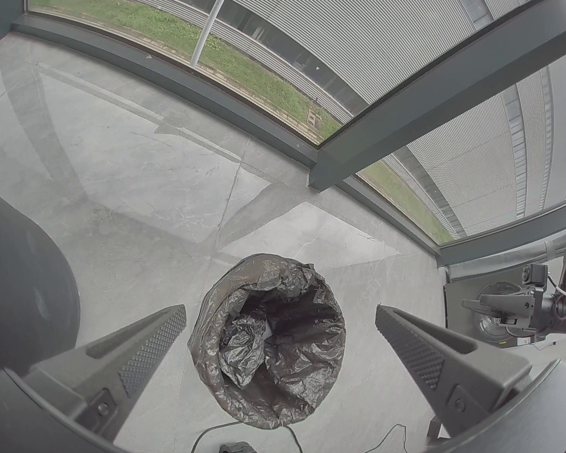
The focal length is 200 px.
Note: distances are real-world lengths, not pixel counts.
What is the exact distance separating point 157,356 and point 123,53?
77.2 centimetres

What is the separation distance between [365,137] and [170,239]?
599 mm

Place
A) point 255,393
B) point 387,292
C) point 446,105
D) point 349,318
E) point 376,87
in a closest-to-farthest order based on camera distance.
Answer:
point 255,393
point 446,105
point 376,87
point 349,318
point 387,292

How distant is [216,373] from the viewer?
0.634 ft

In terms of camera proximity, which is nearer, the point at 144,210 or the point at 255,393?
the point at 255,393

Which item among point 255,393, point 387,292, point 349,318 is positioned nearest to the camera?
point 255,393

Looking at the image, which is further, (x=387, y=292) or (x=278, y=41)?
(x=387, y=292)

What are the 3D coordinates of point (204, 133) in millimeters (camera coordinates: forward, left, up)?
(533, 234, 273)

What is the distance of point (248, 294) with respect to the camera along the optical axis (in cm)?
24.9

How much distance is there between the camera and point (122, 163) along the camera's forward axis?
0.379 metres

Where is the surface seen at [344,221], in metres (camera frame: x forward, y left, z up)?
(0.794, -0.247, 0.018)

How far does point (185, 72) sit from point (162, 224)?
19.14 inches

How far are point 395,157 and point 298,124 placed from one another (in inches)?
16.07

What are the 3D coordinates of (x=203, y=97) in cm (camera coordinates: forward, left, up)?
(51.4, 24.4, 39.1)

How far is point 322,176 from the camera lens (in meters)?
0.678

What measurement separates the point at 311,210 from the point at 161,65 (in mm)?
695

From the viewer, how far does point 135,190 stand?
1.276 feet

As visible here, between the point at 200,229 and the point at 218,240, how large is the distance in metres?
0.052

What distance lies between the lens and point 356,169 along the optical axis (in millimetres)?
611

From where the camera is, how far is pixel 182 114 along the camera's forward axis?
501 mm

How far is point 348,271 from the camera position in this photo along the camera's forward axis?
2.400 feet

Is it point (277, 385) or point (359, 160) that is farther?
point (359, 160)

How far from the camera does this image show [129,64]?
1.273 feet
